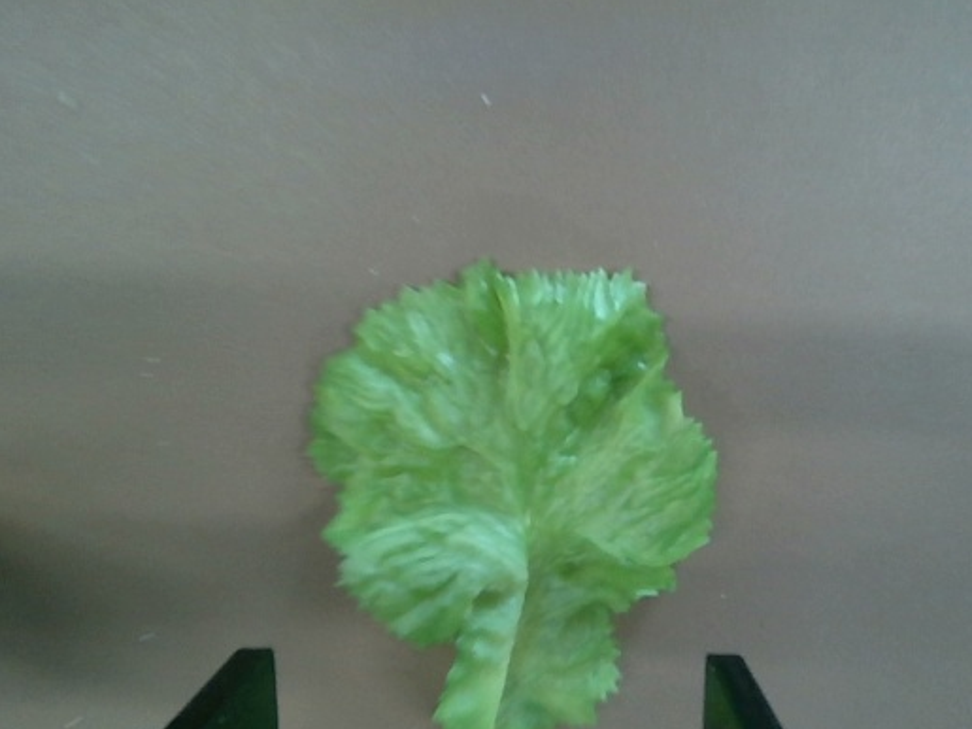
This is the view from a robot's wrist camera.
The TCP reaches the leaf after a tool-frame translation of zero centimetres right, three centimetres up and six centimetres forward.
